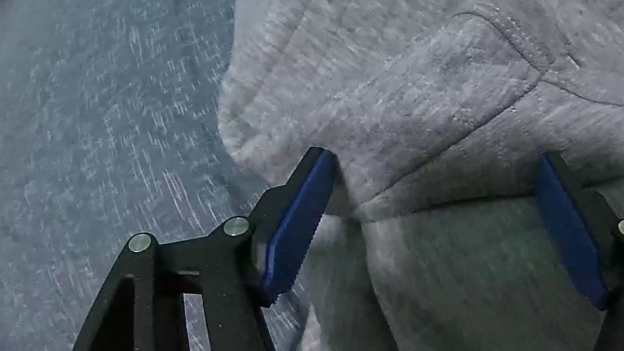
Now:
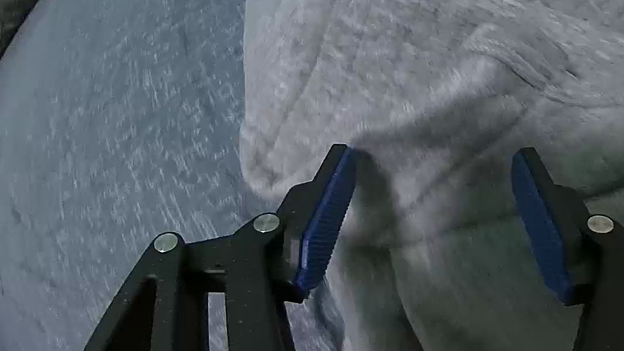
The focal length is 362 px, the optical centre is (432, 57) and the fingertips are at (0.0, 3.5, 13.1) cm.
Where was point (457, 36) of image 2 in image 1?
out of view
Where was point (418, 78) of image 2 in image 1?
[408, 36]
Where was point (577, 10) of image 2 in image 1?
out of view
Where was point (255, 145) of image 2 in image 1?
[234, 96]
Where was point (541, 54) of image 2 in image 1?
[538, 27]
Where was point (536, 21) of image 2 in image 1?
out of view
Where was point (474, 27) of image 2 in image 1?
out of view
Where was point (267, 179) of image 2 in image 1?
[243, 134]
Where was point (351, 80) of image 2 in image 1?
[338, 34]
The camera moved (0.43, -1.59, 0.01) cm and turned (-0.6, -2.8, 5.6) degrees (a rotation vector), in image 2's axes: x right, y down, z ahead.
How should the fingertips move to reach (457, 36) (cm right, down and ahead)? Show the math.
Same point in image 1: out of view, so can't triangulate
Depth ~ 14.2 cm
Right of the camera = (x - centre x) * depth / focal length = (457 - 432) * 14.2 / 362 = 1.0 cm
Down from the camera = (y - centre y) * depth / focal length = (36 - 57) * 14.2 / 362 = -0.8 cm
Offset = (right, down, depth) - fingertips = (1.0, -0.8, 14.2) - (0.0, 3.5, 13.1) = (1.0, -4.3, 1.1) cm
If I closed now, would that point be between the fingertips? no
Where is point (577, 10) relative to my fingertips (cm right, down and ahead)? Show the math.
Same point in image 1: out of view, so can't triangulate
Depth ~ 18.2 cm
Right of the camera ~ 7.8 cm
Down from the camera ~ -2.5 cm
Offset = (right, down, depth) - fingertips = (7.8, -2.5, 18.2) - (0.0, 3.5, 13.1) = (7.8, -6.0, 5.1) cm
If I closed now, would that point be between the fingertips? no
